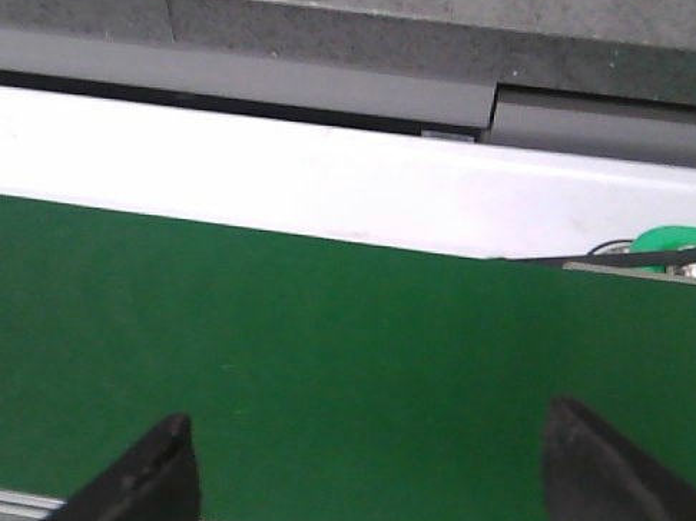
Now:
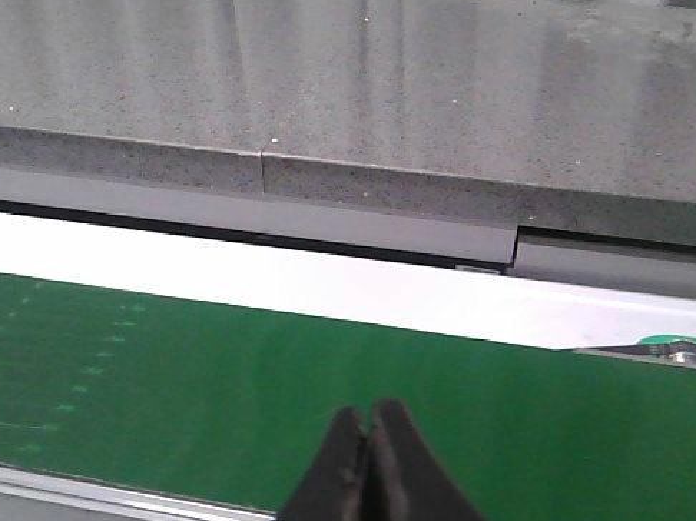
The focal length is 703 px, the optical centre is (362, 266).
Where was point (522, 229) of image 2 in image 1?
[502, 87]
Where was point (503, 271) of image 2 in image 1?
[478, 137]
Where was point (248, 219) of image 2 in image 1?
[159, 74]
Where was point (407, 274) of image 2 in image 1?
[360, 143]
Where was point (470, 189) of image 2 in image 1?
[438, 36]
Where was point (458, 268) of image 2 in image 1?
[424, 135]
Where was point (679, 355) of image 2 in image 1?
[693, 268]
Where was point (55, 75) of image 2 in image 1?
out of view
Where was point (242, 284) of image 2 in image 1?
[156, 161]
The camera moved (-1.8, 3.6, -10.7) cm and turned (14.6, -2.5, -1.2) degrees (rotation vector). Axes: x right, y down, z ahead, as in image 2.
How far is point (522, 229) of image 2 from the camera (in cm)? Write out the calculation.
Match in image 1: (502, 87)
Lens distortion: small
Without the rotation = (502, 87) rotated by (-14.6, 2.5, 1.2) degrees = (531, 272)
Disparity in y = 272 − 229 = 43 px
Pixels from centre = 272 − 266 = 6 px
Depth = (focal length × move down − pixels from centre × move ahead) / disparity = (703 × 3.6 − 6 × (-10.7)) / 43 = (2530.8 − (-64.2)) / 43 = 2595 / 43 = 60.3 cm
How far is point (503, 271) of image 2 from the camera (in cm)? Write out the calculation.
Match in image 1: (478, 137)
Lens distortion: small
Without the rotation = (478, 137) rotated by (-14.6, 2.5, 1.2) degrees = (509, 320)
Disparity in y = 320 − 271 = 49 px
Pixels from centre = 320 − 266 = 54 px
Depth = (focal length × move down − pixels from centre × move ahead) / disparity = (703 × 3.6 − 54 × (-10.7)) / 49 = (2530.8 − (-577.8)) / 49 = 3108.6 / 49 = 63.4 cm
